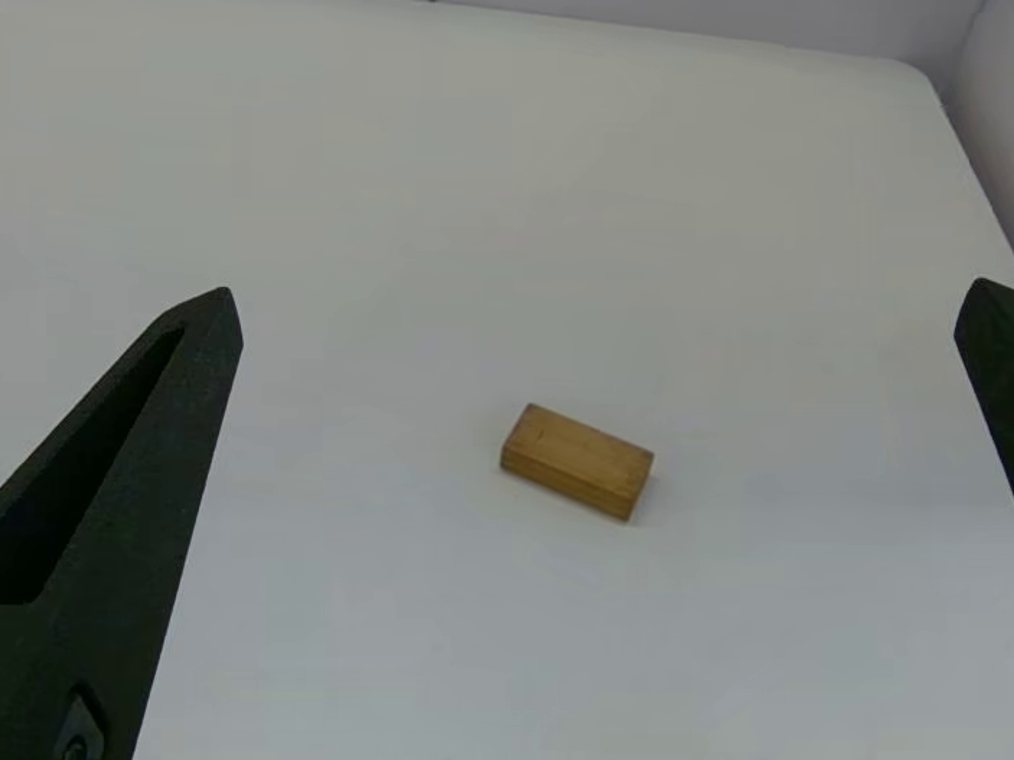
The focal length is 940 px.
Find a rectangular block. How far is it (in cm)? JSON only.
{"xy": [561, 453], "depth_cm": 36.9}
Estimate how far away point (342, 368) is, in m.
0.414
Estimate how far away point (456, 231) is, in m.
0.490
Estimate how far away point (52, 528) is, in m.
0.088
